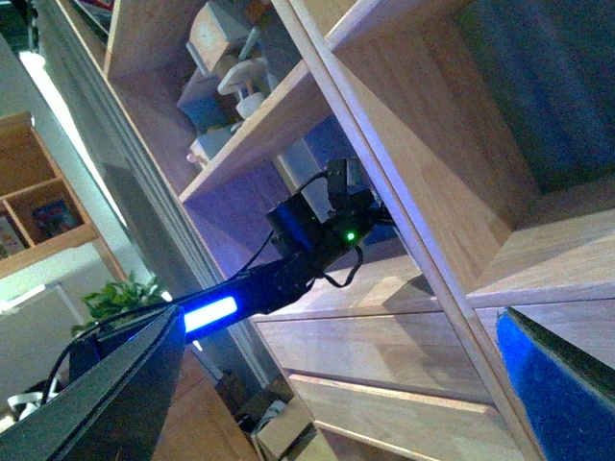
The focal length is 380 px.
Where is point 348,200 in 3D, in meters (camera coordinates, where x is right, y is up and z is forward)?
(0.052, 0.044, 0.488)

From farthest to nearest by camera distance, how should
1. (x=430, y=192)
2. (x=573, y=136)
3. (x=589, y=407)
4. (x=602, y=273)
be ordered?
1. (x=573, y=136)
2. (x=430, y=192)
3. (x=602, y=273)
4. (x=589, y=407)

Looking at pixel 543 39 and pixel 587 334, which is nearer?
pixel 587 334

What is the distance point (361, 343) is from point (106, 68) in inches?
30.91

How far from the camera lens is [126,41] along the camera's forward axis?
0.763 m

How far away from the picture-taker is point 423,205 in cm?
44.9

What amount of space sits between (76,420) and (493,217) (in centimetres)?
56.3

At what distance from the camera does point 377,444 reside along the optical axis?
0.795 meters

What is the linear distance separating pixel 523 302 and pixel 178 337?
16.42 inches

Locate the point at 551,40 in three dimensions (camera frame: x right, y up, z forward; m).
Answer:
(0.393, 0.314, 0.612)

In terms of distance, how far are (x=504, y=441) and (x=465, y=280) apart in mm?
253

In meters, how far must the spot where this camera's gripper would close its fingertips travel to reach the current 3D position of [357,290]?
0.601

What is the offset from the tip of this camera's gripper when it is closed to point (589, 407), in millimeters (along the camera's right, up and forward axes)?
(46, -10, -28)

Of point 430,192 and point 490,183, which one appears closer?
point 430,192

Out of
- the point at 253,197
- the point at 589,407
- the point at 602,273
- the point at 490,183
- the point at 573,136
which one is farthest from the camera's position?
the point at 253,197

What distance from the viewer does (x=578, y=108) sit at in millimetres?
627

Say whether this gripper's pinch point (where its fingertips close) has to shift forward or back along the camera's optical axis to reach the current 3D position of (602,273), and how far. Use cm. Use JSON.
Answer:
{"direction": "forward", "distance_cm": 25.8}

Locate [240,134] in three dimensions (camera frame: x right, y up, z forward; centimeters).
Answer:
(-10.4, 15.6, 59.5)

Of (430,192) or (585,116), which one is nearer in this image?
(430,192)

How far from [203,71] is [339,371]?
24.61 inches

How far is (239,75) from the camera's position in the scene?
2.071 ft

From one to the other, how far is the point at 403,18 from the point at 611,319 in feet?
1.286

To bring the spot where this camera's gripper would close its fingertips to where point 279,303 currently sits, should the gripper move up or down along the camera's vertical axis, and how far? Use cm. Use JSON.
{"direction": "down", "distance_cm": 6.2}

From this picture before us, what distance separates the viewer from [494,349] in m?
0.469

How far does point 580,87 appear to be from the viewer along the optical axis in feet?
2.012

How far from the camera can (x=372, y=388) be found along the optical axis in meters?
0.717

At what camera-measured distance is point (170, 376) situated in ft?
0.296
